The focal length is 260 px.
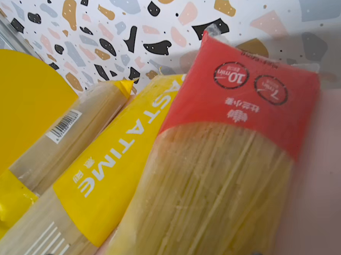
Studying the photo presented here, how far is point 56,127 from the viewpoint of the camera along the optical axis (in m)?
0.261

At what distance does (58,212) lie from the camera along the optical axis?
0.597ft

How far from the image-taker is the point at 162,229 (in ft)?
0.415

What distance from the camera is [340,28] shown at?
0.290 meters

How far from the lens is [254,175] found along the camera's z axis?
0.452ft

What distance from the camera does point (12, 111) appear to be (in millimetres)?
315

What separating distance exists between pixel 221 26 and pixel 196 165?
0.266 metres

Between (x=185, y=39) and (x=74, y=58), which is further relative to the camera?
(x=74, y=58)

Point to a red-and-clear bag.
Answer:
(209,195)

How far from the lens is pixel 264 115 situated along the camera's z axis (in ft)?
0.495

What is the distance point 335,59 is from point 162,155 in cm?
27.6

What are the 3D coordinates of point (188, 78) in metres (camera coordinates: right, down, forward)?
(0.011, -0.032, 0.176)

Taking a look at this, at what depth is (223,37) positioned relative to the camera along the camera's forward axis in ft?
1.202

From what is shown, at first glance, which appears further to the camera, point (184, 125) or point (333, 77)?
point (333, 77)

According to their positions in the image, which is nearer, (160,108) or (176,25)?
(160,108)

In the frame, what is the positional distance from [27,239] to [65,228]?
0.035m

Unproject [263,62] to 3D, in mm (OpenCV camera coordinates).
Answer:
(58, -39, 168)

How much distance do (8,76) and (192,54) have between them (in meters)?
0.268
